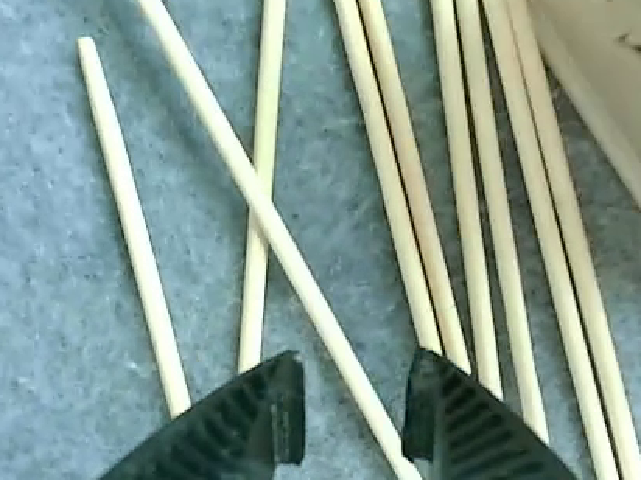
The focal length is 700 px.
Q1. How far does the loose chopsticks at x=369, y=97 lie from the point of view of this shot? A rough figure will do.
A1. In this image, the depth of the loose chopsticks at x=369, y=97 is roughly 7 in.

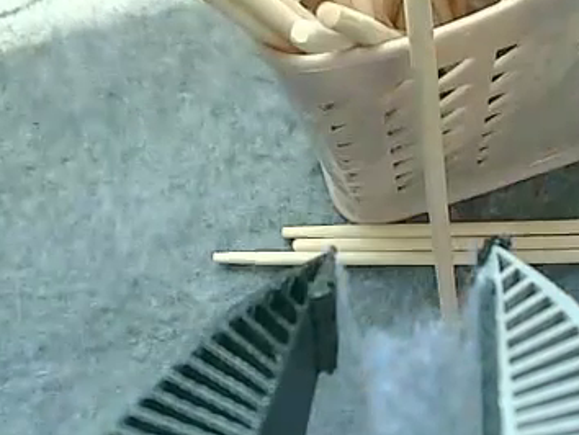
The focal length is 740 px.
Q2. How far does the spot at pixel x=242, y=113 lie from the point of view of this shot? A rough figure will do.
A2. In this image, the depth of the spot at pixel x=242, y=113 is roughly 13 in.

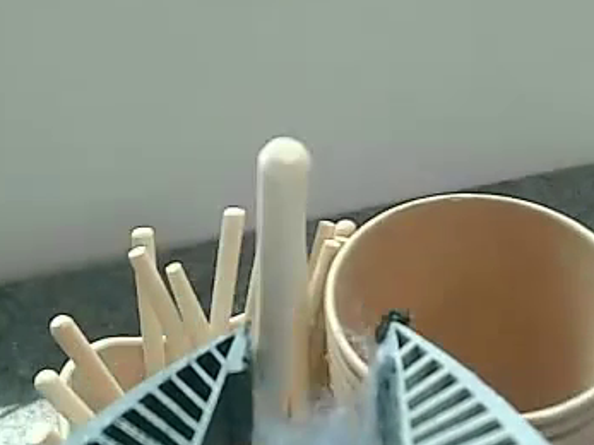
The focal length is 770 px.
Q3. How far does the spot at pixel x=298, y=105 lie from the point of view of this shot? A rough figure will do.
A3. In this image, the depth of the spot at pixel x=298, y=105 is roughly 18 in.

